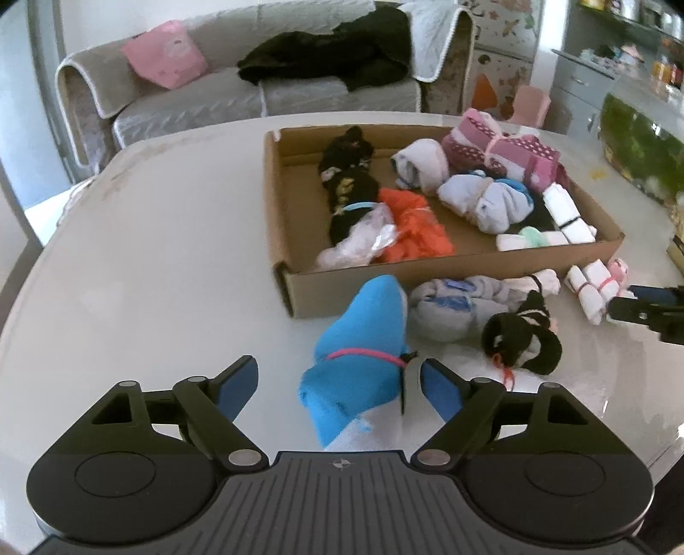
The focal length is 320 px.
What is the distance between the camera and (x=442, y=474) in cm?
5.5

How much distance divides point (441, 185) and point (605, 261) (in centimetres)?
18.9

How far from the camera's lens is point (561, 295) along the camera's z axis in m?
0.233

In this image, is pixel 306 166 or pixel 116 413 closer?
pixel 116 413

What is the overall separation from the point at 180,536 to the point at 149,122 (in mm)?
1267

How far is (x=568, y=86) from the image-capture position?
0.934 metres

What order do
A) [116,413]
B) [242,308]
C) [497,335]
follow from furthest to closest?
[242,308] → [497,335] → [116,413]

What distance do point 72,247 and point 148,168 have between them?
0.567 feet

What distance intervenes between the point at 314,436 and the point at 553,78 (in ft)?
5.594

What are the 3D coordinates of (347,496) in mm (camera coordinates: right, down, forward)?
(1, 36, 49)

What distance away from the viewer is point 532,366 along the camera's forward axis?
0.162 m

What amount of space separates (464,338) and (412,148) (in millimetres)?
185

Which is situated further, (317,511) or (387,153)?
(387,153)

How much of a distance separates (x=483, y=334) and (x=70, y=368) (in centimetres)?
30.0

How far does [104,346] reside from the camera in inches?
7.71

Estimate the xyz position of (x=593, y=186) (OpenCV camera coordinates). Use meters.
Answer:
(0.422, -0.176, 0.393)

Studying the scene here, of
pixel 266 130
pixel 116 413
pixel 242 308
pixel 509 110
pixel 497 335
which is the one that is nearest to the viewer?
pixel 116 413

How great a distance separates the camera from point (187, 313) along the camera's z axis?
220 millimetres

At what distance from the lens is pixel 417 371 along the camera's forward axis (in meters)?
0.193

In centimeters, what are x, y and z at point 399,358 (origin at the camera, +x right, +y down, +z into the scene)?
(2.8, 3.2, 14.9)

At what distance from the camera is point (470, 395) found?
98 millimetres

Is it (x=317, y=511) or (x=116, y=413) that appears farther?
(x=116, y=413)

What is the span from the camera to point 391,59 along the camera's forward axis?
94.7 cm
